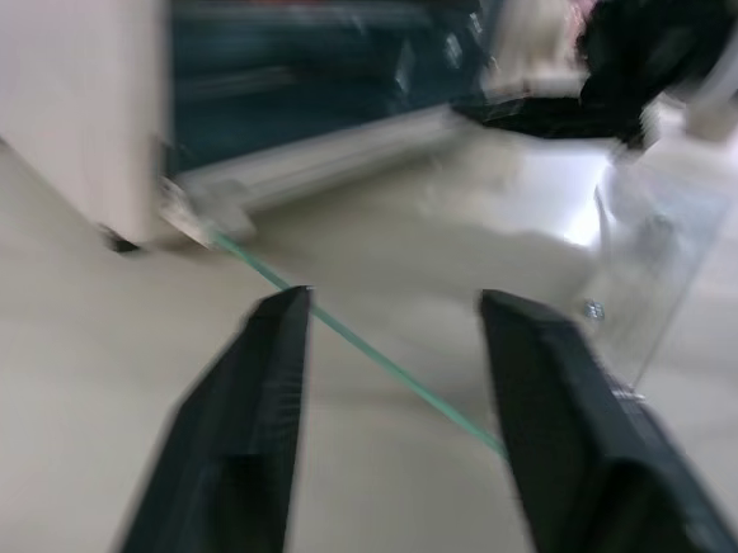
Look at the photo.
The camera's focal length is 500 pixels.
The distance between the camera and the surface at x=581, y=391 comes out to 66 millimeters.
From the viewpoint of this photo, the surface at x=581, y=386 is 67 millimeters away.
Seen from the camera, the surface at x=323, y=159 lies at a depth of 235 millimeters.
Seen from the camera, the surface at x=122, y=171 lies at a depth of 184 millimeters.
